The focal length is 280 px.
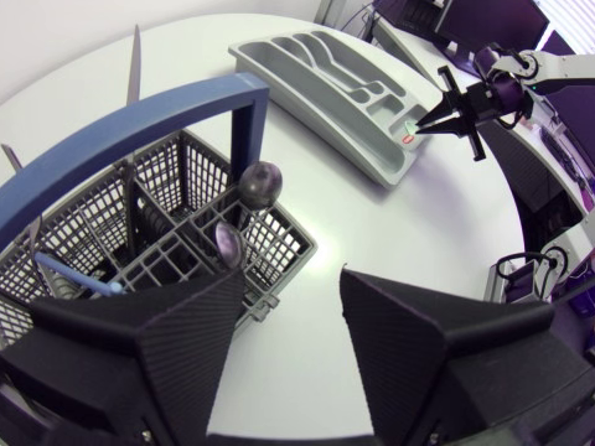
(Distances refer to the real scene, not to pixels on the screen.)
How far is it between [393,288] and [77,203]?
0.208 m

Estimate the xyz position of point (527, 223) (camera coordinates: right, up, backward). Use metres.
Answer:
(1.841, -0.047, -1.696)

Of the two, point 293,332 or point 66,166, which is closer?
point 66,166

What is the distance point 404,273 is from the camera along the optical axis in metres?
0.346

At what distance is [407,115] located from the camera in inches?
20.40

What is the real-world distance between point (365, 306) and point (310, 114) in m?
0.354

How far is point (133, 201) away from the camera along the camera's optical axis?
0.626 ft

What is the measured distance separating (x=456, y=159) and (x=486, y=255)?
8.94 inches

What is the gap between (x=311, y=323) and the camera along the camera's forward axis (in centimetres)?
28.2

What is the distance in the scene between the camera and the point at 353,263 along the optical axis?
1.091ft

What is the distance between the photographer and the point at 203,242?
0.173m

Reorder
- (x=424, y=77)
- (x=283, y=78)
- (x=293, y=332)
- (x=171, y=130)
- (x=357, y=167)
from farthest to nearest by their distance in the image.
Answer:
(x=424, y=77), (x=283, y=78), (x=357, y=167), (x=293, y=332), (x=171, y=130)

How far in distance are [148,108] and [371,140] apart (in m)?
0.404

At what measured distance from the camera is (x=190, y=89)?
0.101 meters

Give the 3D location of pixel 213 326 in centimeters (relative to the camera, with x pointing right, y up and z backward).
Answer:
(-2.4, -3.1, -7.6)

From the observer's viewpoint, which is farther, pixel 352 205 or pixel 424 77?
pixel 424 77

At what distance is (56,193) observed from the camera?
6.3cm

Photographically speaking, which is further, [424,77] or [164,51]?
[424,77]

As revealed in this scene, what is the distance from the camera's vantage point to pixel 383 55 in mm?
711

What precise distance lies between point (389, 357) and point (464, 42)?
51.26 inches

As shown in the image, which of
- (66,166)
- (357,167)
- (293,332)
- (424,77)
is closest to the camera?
(66,166)

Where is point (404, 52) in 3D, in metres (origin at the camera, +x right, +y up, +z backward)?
(0.425, 0.653, -0.889)

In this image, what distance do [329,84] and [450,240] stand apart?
12.75 inches
